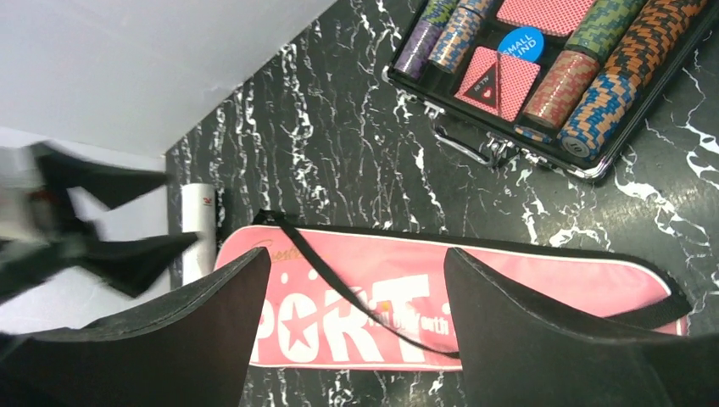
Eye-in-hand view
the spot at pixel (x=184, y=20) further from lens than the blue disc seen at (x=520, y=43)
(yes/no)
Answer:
yes
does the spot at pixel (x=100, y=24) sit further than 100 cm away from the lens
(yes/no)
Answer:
no
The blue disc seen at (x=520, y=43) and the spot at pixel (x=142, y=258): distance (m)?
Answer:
roughly 0.447 m
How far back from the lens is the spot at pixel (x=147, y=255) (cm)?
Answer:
Its depth is about 34.5 cm.
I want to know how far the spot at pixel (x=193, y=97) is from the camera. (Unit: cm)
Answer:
Close to 81.6 cm.
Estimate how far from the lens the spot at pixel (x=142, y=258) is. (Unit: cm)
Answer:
Depth: 34.2 cm.
